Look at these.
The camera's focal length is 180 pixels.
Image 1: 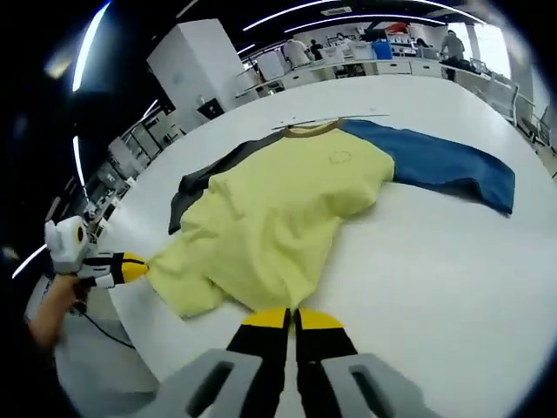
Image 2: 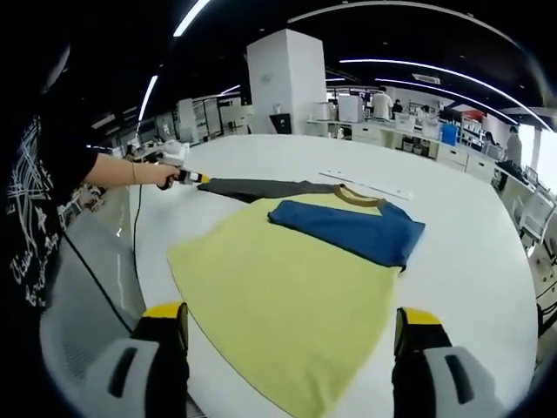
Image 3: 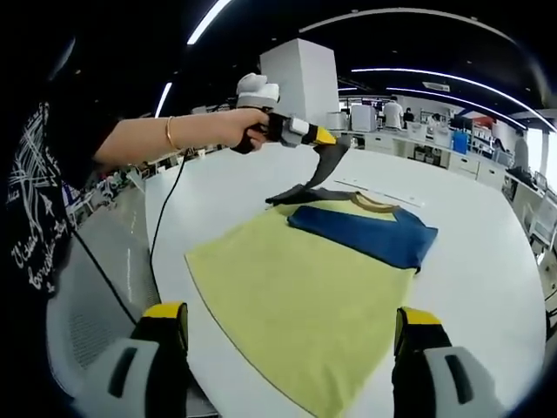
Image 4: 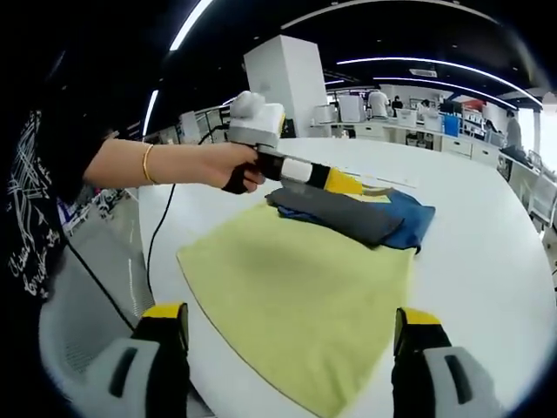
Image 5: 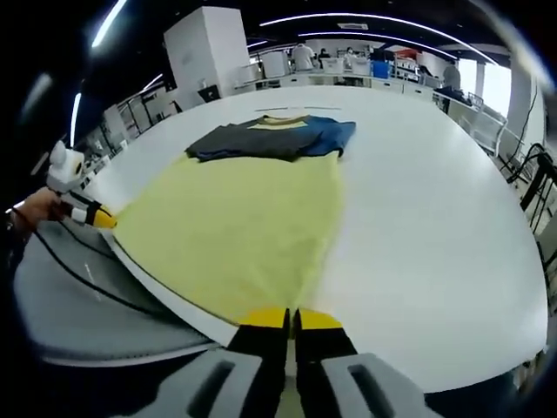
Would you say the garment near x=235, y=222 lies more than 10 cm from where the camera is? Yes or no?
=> yes
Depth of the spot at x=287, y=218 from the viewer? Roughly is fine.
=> 18 cm
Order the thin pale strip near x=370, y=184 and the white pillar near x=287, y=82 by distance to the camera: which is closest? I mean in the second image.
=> the thin pale strip
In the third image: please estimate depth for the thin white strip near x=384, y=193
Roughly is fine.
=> 47 cm
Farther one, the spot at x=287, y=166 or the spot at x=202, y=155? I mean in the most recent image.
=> the spot at x=202, y=155
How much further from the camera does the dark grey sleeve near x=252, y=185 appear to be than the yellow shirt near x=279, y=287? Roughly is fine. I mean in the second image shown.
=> 29 cm
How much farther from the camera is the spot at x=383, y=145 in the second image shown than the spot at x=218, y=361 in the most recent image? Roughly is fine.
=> 201 cm
